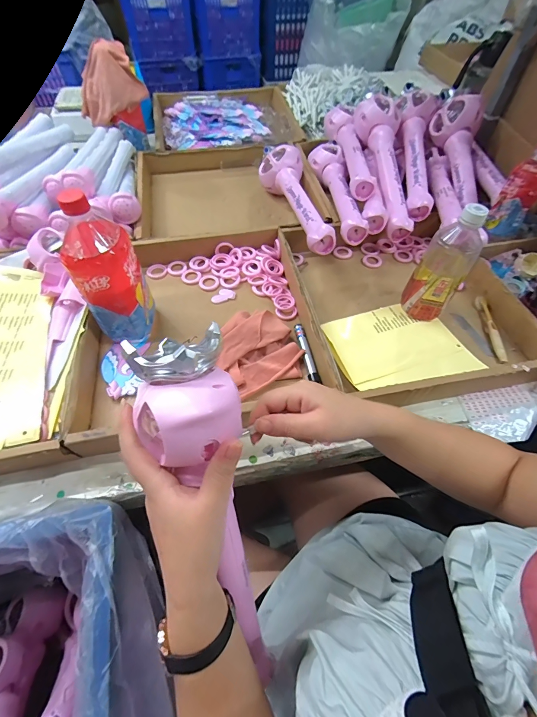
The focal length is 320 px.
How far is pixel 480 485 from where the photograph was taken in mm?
332

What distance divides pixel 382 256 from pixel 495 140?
0.357 meters

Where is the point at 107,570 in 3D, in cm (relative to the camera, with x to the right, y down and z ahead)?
(-16.6, 21.8, 33.2)

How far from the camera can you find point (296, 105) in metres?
0.901

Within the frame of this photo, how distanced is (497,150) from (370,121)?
0.927 feet

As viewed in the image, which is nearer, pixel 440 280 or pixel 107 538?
pixel 107 538

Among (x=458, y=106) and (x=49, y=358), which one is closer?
(x=49, y=358)

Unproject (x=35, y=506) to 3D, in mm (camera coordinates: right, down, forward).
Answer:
(-276, 175, 381)

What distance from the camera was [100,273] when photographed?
40.9 centimetres

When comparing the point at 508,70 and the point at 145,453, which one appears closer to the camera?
the point at 145,453

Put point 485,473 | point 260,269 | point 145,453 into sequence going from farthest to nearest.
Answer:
point 260,269, point 485,473, point 145,453

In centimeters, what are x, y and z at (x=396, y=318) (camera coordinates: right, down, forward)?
(22.1, -7.0, 55.6)

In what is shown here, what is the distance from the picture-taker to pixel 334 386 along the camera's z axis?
0.430m

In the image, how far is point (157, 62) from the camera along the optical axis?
5.659 feet

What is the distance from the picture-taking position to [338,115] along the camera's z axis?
2.460 feet

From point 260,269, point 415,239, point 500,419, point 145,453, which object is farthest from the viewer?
point 415,239

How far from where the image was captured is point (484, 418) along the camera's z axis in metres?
0.462

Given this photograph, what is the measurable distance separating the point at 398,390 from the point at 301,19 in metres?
2.126

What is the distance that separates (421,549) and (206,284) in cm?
52.5

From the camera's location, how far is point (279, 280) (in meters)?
0.602

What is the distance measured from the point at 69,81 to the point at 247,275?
1016mm

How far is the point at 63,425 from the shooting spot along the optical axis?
39.1 centimetres

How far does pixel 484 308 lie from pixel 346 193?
0.331 metres
